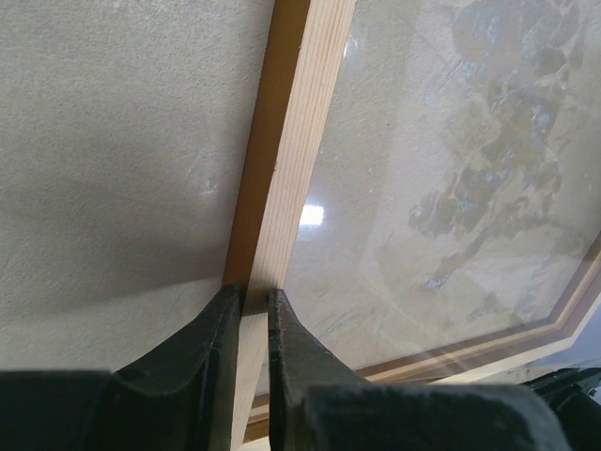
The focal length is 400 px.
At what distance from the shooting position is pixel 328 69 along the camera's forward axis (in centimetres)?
12.2

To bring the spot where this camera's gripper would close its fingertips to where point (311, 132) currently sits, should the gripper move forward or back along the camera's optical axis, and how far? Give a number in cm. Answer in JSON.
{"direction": "back", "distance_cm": 1.9}

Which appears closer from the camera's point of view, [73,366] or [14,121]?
[14,121]

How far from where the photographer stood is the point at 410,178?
0.613 ft

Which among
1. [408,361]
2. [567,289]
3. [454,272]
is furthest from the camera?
[567,289]

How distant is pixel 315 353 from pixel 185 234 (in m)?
0.074

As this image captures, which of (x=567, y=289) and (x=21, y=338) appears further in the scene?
(x=567, y=289)

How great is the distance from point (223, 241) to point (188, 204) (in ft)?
0.071

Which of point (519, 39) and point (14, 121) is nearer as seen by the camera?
point (14, 121)

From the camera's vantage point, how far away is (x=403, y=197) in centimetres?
19.0

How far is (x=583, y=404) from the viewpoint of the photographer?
1.555 feet

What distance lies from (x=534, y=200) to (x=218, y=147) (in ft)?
0.684

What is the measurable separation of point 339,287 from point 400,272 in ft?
0.129

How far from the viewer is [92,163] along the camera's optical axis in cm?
11.4

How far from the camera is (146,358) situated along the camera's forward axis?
0.266 ft

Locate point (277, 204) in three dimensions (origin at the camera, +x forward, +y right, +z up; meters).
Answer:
(0.132, -0.008, 0.007)

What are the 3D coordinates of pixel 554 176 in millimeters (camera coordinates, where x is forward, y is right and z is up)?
(251, 153, 30)

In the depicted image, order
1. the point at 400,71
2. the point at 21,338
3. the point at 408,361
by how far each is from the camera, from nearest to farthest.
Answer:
the point at 21,338 < the point at 400,71 < the point at 408,361

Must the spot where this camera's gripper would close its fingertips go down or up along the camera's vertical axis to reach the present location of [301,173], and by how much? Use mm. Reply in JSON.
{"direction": "up", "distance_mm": 43}

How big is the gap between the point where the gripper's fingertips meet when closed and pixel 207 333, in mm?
52

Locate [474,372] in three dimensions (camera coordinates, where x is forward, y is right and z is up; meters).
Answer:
(0.313, 0.132, -0.112)

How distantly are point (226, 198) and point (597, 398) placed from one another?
2.375ft

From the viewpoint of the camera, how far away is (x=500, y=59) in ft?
0.591

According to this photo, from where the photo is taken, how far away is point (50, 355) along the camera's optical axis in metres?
0.135

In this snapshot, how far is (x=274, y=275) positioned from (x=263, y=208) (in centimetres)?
2.7

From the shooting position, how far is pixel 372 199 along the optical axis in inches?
7.10

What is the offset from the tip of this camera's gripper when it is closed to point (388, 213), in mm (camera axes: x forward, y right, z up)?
(43, 58, 31)
